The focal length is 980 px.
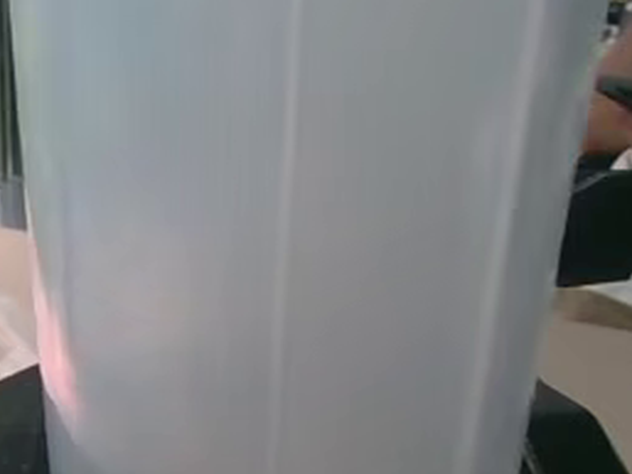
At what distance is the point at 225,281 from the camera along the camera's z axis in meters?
0.057

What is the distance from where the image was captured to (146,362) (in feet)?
0.193

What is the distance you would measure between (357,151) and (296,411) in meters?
0.016

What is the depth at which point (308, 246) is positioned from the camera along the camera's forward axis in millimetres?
57

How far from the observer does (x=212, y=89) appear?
0.056m

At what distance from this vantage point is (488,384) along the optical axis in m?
0.063

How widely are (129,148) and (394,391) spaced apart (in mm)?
22

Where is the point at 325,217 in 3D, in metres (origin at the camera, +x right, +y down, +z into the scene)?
(0.001, -0.001, 0.057)

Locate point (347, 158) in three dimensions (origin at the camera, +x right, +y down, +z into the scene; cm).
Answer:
(0.2, -0.4, 5.7)

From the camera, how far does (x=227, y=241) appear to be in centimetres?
5.7

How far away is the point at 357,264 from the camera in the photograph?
58 millimetres

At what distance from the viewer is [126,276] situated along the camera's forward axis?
0.191 feet

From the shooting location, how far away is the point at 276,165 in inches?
2.22

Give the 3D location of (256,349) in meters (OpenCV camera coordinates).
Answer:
(-0.003, 0.007, 0.058)

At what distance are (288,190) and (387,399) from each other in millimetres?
14
